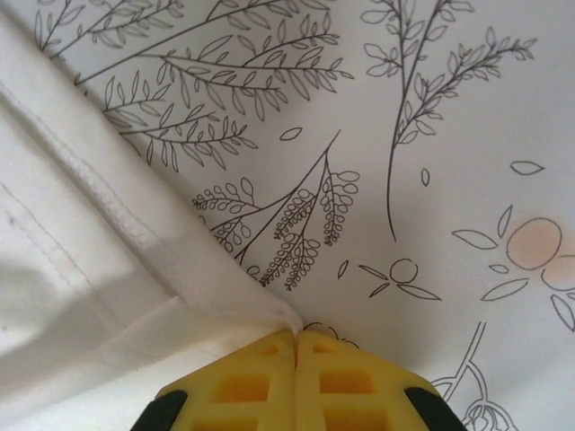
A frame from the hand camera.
The range from the camera to point (324, 159) is 8.6 centimeters.
From the lens, point (28, 164) is about 9.7 centimeters away.
From the lens, point (514, 179) is about 7.9 centimeters away.
